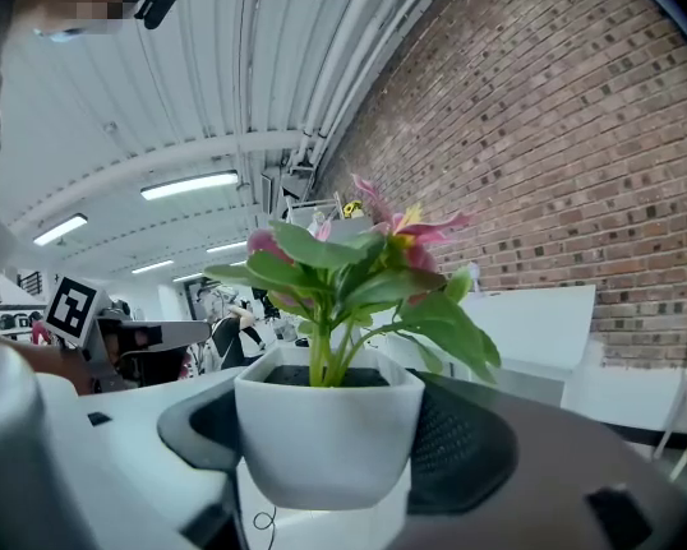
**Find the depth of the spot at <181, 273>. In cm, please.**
458.9 centimetres

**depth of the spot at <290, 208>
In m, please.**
2.016 metres

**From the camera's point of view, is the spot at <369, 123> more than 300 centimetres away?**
No

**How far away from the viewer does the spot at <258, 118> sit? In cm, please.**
170.3 centimetres

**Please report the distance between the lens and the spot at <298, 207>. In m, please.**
2.100 metres

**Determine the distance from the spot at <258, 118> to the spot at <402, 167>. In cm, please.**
175.5 centimetres

